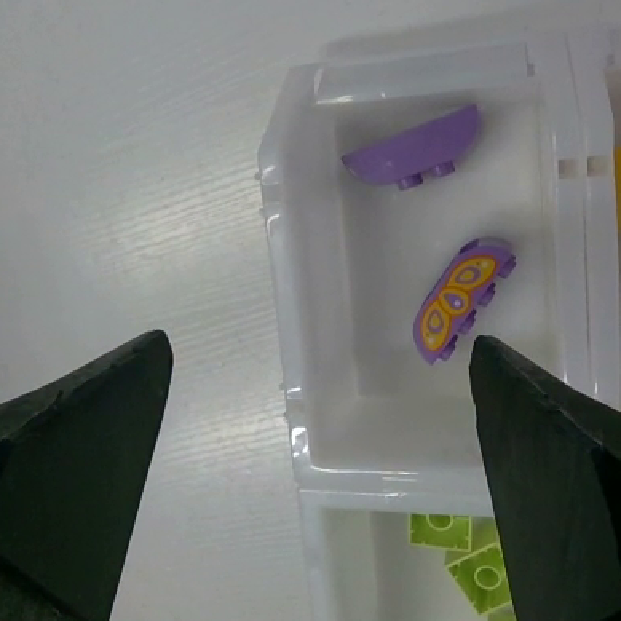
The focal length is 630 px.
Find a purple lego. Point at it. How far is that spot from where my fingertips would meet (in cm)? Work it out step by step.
Where the fingertips would meet: pixel (317, 349), depth ≈ 14.9 cm
Purple lego: pixel (428, 147), depth ≈ 27.1 cm
Ahead = object depth - fingertip depth = 27.1 - 14.9 = 12.2 cm
Right of the fingertips ≈ 4.3 cm
Down from the fingertips ≈ -7.2 cm
Straight-line distance = sqrt(ahead^2 + right^2 + down^2) = sqrt(12.2^2 + 4.3^2 + (-7.2)^2) = 14.8 cm
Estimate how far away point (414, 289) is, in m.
0.31
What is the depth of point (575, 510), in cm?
8.2
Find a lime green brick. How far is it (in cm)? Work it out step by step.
Location: (439, 530)
Edges: (410, 529), (469, 534)
Span in the image = sqrt((469 - 410)^2 + (534 - 529)^2) = 59 px
True span ≈ 2.9 cm
Distance = focal length * true span / span in the image = 630 * 2.9 / 59 = 31.0 cm
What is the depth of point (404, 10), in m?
0.29
